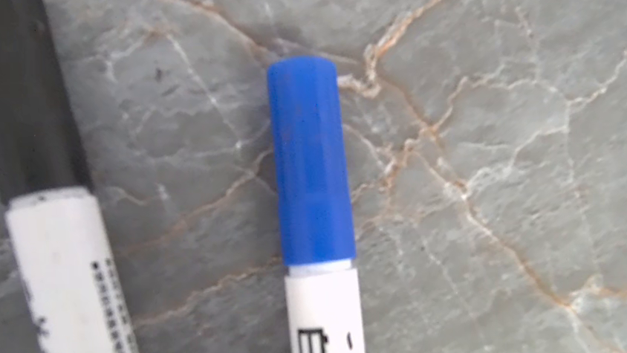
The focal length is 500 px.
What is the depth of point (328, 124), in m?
0.088
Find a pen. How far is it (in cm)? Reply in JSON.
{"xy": [31, 133], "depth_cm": 7.9}
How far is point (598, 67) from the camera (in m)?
0.114
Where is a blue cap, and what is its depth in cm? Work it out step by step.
Position in the image: (313, 192)
Endpoints: (275, 163), (346, 156)
Span in pixels = √((346 - 275)² + (163 - 156)²) = 71 px
Real span ≈ 1.2 cm
Depth = focal length × real span / span in pixels = 500 × 1.2 / 71 = 8.5 cm
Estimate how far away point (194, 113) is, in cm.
9.5
